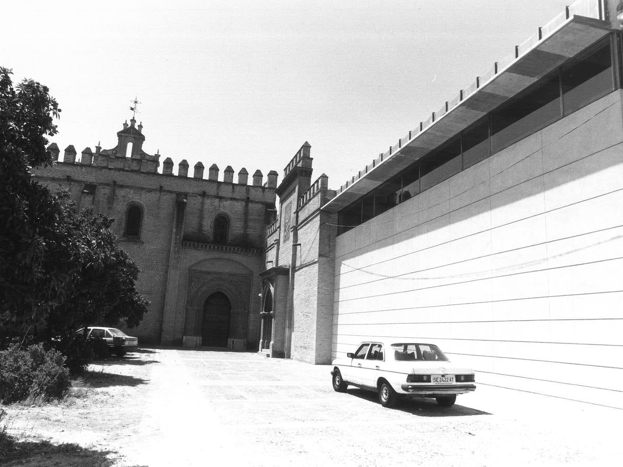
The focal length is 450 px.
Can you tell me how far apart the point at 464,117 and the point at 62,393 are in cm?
1257

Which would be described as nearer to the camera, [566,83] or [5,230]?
[5,230]

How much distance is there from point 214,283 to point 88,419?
85.6ft

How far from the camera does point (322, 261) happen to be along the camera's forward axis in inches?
902

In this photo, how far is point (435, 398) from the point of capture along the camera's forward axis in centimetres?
1087

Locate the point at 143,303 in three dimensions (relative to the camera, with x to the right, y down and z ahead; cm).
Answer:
(-865, 363, 2304)

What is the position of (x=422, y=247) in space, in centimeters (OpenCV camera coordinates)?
(382, 49, 1527)

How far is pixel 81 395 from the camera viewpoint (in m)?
9.88

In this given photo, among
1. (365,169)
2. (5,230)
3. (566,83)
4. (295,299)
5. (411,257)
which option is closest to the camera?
(5,230)

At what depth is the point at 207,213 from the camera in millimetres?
35071

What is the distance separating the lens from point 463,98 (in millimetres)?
12574

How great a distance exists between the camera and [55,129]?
6.30 meters

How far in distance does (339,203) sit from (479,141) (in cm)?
957

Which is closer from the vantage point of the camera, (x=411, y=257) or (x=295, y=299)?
(x=411, y=257)

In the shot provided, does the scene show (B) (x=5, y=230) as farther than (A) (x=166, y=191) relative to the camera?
No

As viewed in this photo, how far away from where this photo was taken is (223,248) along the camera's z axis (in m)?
34.4

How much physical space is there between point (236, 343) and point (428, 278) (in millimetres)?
21576

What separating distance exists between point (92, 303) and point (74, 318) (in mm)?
1041

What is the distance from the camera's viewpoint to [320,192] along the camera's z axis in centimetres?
2344

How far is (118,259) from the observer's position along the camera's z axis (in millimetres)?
15320

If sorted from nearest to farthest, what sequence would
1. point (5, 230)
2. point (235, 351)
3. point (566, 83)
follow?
point (5, 230)
point (566, 83)
point (235, 351)

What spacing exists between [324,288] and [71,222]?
14424 millimetres

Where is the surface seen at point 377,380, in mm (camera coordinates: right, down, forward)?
(1546, 3464, 10492)
